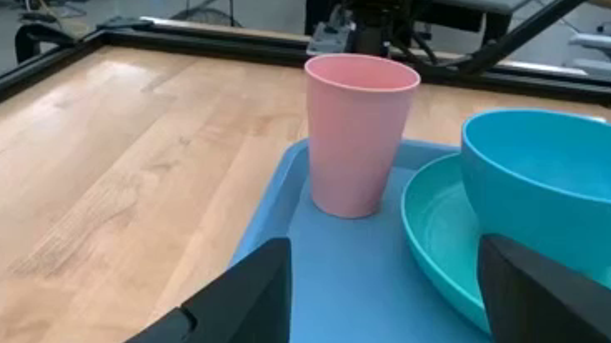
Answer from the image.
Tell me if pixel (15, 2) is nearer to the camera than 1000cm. Yes.
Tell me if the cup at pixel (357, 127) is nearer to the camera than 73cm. Yes.
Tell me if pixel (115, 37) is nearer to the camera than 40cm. No.
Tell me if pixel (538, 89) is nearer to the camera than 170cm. Yes.
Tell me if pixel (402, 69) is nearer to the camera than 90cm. Yes.
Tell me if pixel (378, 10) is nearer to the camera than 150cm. Yes.
